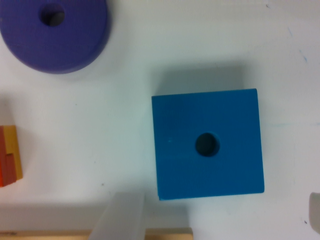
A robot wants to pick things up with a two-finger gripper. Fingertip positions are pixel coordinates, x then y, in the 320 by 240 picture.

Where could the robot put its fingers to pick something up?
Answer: [[140, 146], [264, 138]]

